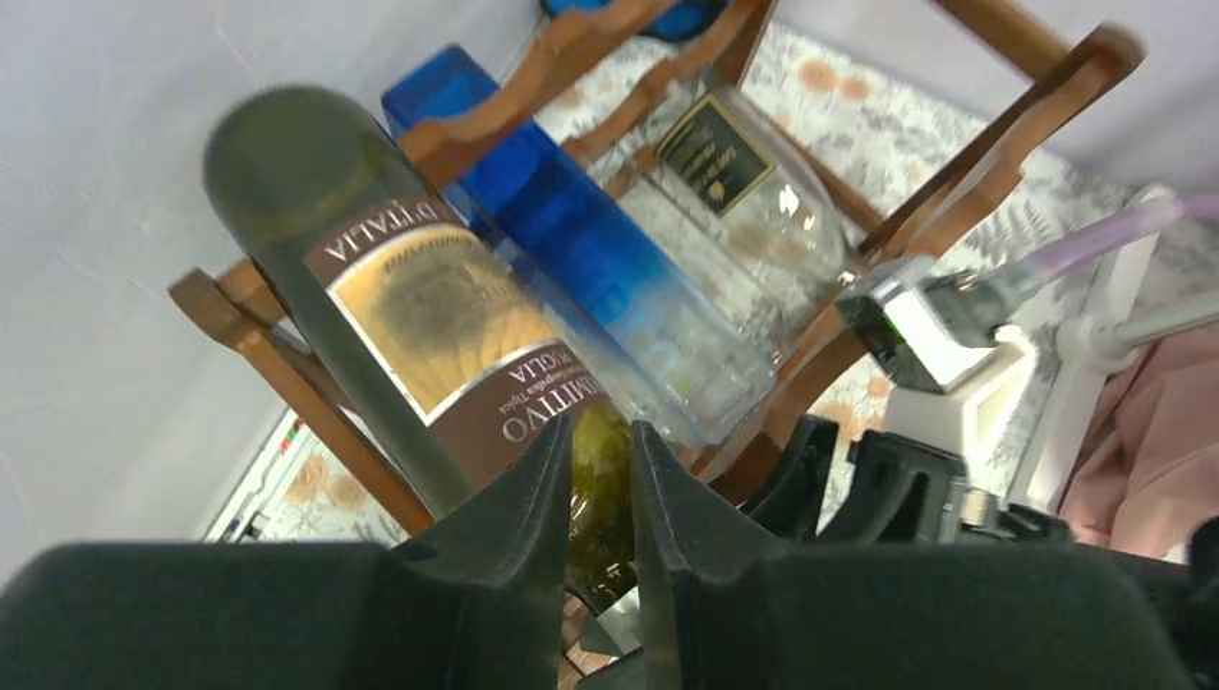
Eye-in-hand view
Which side of the wine rack at [230, 305] would you tap to send it away from the middle of the picture, right or left?
right

Would the centre of the photo get closer to the wine rack at [230, 305] if the wine rack at [230, 305] were nudged slightly rightward?
yes

